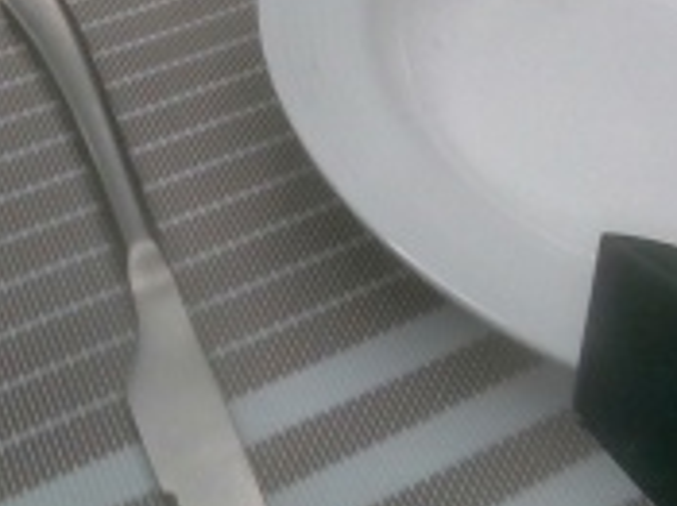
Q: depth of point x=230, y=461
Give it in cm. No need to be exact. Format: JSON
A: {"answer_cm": 18}
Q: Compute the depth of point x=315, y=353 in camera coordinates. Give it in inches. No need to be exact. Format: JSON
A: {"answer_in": 8}
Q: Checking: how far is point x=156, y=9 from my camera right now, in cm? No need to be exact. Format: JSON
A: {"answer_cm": 25}
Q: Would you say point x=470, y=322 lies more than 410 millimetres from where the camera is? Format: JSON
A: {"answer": false}
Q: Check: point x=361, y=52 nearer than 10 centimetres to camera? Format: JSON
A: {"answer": false}
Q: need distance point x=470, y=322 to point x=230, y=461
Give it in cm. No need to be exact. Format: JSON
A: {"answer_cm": 7}
